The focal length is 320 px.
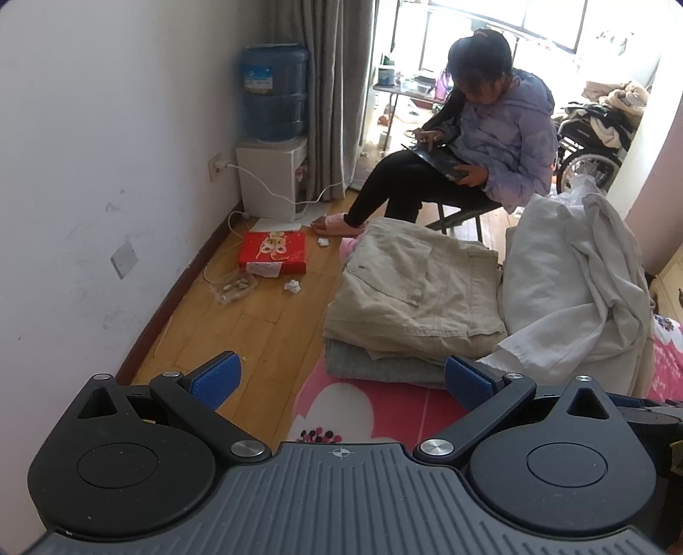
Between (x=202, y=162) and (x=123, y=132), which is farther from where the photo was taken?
(x=202, y=162)

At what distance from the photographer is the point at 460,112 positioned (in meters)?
0.931

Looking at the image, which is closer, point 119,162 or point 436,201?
point 119,162

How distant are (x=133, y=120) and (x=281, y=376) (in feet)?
2.701

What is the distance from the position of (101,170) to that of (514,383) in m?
0.842

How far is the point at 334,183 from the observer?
1377 mm

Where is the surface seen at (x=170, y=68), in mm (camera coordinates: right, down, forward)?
(-487, -587, 645)

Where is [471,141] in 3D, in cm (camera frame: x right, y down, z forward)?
(43.1, -46.4, 94.7)

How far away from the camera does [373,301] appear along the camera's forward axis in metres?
0.380

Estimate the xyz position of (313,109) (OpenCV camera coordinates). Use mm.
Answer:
(-118, -652, 1097)

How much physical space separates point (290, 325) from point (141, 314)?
49.1cm

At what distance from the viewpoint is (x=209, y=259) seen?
1158mm

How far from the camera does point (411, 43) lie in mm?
2187

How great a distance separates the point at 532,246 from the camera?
1.236 ft

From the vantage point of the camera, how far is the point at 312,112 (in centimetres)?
110.9

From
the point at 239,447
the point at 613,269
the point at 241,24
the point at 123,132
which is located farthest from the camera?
the point at 241,24

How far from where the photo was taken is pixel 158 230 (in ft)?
2.781

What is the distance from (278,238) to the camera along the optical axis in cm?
120.4

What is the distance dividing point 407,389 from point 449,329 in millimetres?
102

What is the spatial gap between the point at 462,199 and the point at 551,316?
2.363 feet

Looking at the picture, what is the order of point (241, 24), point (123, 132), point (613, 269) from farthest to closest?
point (241, 24) > point (123, 132) > point (613, 269)

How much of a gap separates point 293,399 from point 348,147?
1.077 meters
